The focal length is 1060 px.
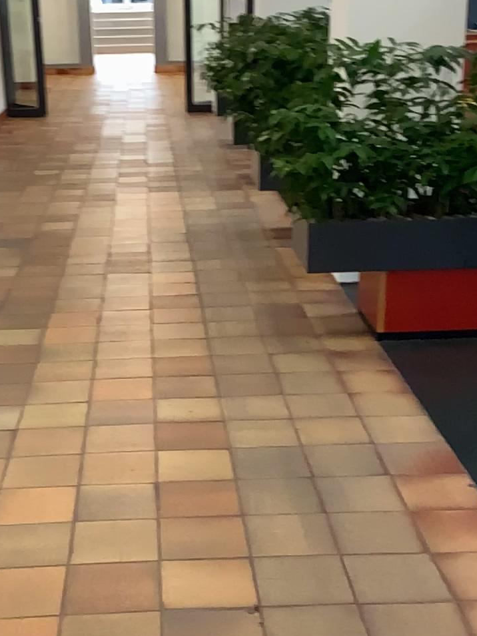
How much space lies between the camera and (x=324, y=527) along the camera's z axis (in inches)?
121

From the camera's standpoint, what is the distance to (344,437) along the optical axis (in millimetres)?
3692

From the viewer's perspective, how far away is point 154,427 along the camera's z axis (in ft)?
12.3

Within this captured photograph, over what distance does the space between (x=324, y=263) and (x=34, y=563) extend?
85.7 inches

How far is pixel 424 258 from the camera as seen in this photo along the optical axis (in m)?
4.65

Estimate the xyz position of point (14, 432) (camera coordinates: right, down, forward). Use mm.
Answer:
(-798, 410, 3744)

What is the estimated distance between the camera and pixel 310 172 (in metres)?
4.69

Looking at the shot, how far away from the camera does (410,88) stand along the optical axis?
4674 mm

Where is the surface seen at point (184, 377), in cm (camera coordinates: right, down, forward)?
(-21, 24, 423)

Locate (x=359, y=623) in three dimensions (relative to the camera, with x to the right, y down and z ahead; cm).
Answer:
(30, 75, 261)

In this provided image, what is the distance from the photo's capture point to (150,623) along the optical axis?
2.60 meters

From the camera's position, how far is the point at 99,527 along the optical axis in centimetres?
306

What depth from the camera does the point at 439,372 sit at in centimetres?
434
